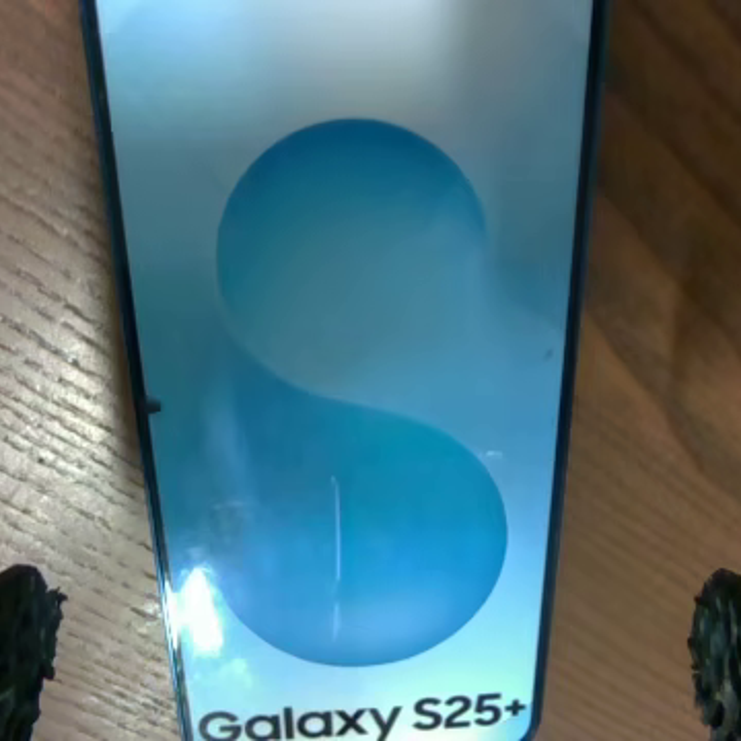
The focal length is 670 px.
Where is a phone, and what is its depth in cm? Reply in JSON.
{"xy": [344, 136], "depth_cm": 10.2}
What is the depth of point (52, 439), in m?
0.121
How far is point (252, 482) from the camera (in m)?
0.119
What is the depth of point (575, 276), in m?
0.115
